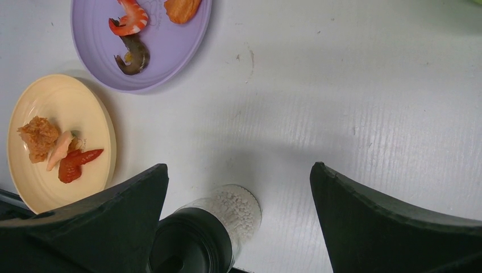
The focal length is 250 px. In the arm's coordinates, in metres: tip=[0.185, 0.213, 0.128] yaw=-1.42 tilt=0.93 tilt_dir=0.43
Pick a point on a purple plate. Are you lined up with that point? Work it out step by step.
Purple plate: pixel (171, 40)
Going straight down, the gripper lands at: (278, 155)
Gap right in the image ~ -0.126 m
Gap up in the image ~ 0.134 m
Image right, in the arm's axes = (cos(yaw), sin(yaw)) = (cos(-1.42), sin(-1.42)) = (0.150, -0.989)
Image up, in the arm's axes = (-sin(yaw), cos(yaw)) = (0.989, 0.150)
Move = gap right * image right + gap up * image up = -0.126 * (0.150, -0.989) + 0.134 * (0.989, 0.150) = (0.114, 0.145) m
Goal = tip + move = (0.185, 0.213) + (0.114, 0.145) = (0.299, 0.358) m
Distance to move = sqrt(0.114**2 + 0.145**2) = 0.184 m
Lined up (within 0.02 m)? 0.184 >= 0.02, so no
